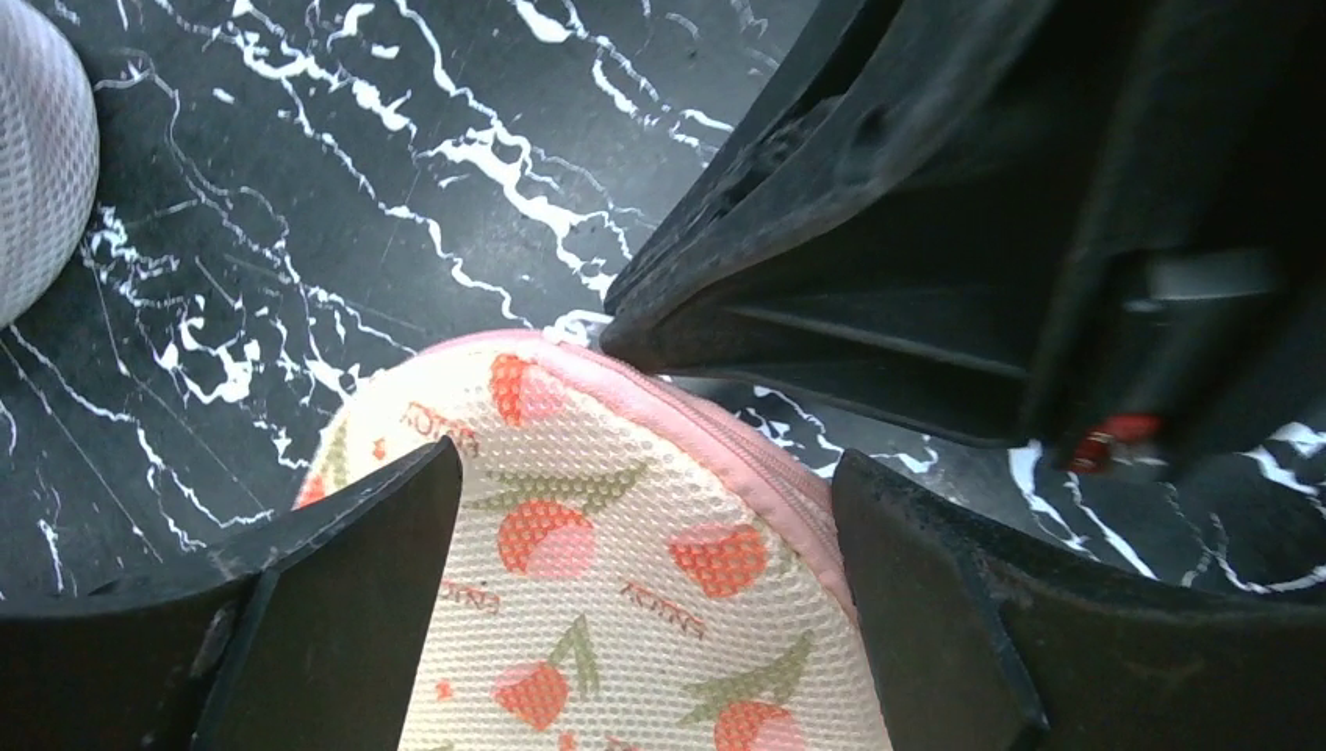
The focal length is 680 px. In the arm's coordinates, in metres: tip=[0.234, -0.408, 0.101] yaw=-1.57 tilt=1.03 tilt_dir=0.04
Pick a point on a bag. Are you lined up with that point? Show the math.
Bag: at (641, 626)
Spot straight below the gripper: (641, 467)
Offset right in the picture ~ -0.001 m
Offset up in the picture ~ -0.037 m
Picture right, in the arm's axes = (cos(yaw), sin(yaw)) = (cos(-1.57), sin(-1.57)) = (0.001, -1.000)
Picture up, in the arm's axes = (-sin(yaw), cos(yaw)) = (1.000, 0.001)
Move = offset right * picture right + offset up * picture up = -0.001 * (0.001, -1.000) + (-0.037) * (1.000, 0.001) = (-0.037, 0.001) m
Target = tip + move = (0.234, -0.408) + (-0.037, 0.001) = (0.197, -0.407) m
Length of the move = sqrt((-0.037)**2 + 0.001**2) = 0.037 m
Lined up (within 0.02 m)? 0.037 >= 0.02, so no
